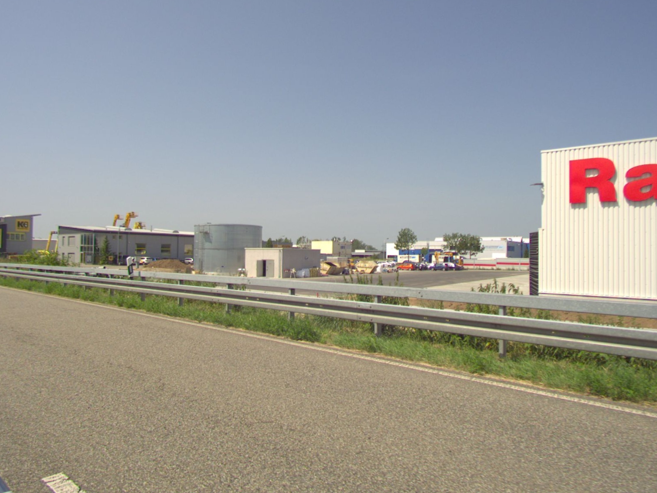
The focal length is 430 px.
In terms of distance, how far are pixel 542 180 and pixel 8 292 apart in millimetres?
25062

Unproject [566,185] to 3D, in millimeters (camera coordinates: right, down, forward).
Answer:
(12267, -3085, 22901)

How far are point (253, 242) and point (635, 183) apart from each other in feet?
171

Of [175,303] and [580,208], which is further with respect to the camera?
[580,208]

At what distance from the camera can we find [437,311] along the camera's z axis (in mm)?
8007

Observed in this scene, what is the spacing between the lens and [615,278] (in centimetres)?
2166

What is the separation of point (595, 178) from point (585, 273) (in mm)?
4639

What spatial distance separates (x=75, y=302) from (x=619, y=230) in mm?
23425

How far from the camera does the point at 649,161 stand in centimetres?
2098

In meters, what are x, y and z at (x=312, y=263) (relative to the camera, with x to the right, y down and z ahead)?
(-2.40, 2.35, 63.17)

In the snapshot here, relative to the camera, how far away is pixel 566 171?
22923mm

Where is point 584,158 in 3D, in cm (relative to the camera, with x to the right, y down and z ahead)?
(1291, -433, 2242)

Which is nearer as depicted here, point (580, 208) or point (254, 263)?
point (580, 208)

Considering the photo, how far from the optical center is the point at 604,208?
72.1ft

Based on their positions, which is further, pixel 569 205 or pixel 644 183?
pixel 569 205

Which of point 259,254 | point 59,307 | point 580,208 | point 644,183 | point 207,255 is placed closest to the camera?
point 59,307

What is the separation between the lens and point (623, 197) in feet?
70.6

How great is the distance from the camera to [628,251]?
2138cm

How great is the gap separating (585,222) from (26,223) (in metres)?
82.1

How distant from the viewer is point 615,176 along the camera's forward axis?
21727 mm

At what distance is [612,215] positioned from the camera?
21.8 m

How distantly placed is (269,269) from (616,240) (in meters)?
42.8

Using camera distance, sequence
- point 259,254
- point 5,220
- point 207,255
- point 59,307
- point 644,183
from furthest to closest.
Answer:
point 5,220 > point 207,255 > point 259,254 > point 644,183 > point 59,307
